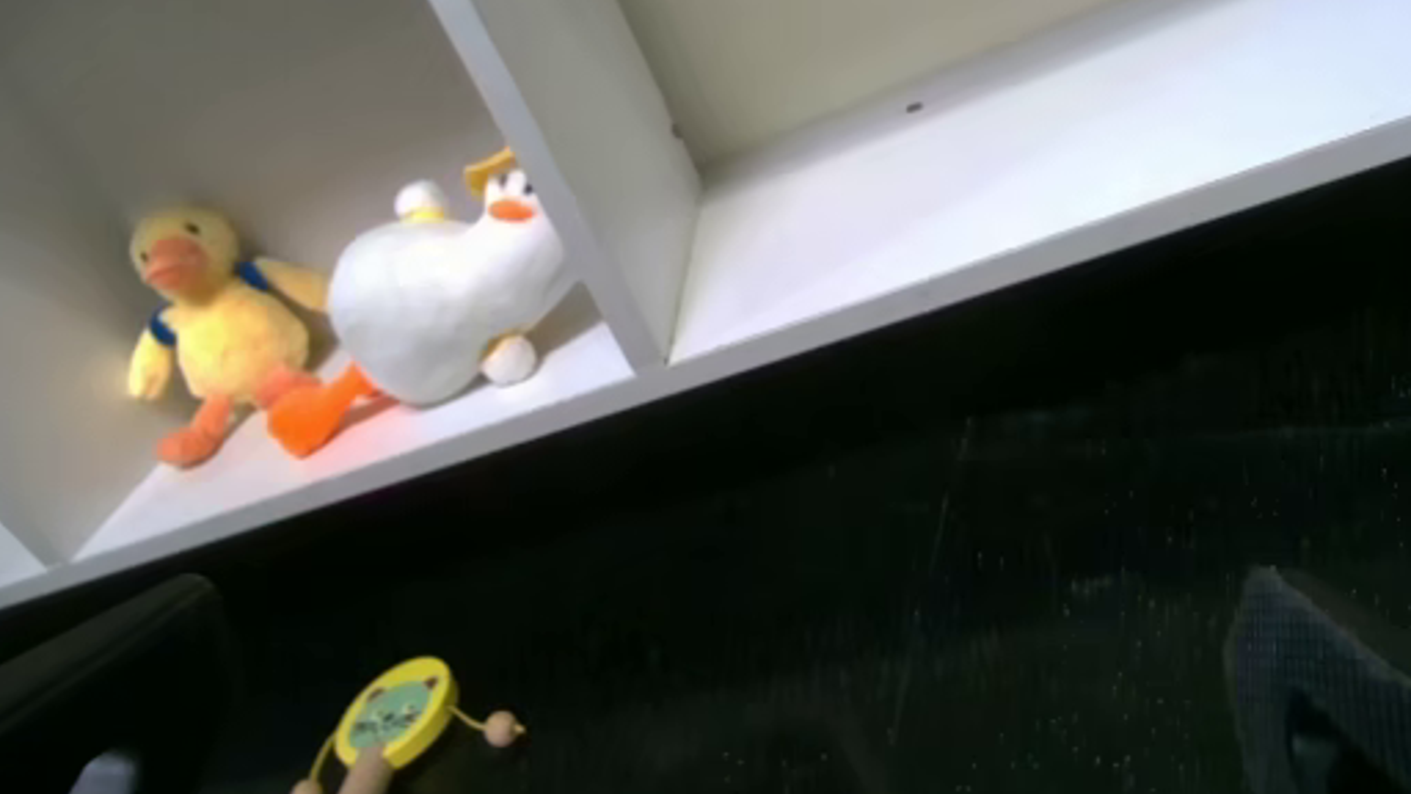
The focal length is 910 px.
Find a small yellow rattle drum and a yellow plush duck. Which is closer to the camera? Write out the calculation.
Small yellow rattle drum: pixel (403, 707), depth ≈ 35.1 cm
Yellow plush duck: pixel (227, 329), depth ≈ 46.3 cm
Compare the depths: 35.1 < 46.3
Answer: small yellow rattle drum
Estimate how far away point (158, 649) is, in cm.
8.2
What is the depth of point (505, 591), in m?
0.404
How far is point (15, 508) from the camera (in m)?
0.413
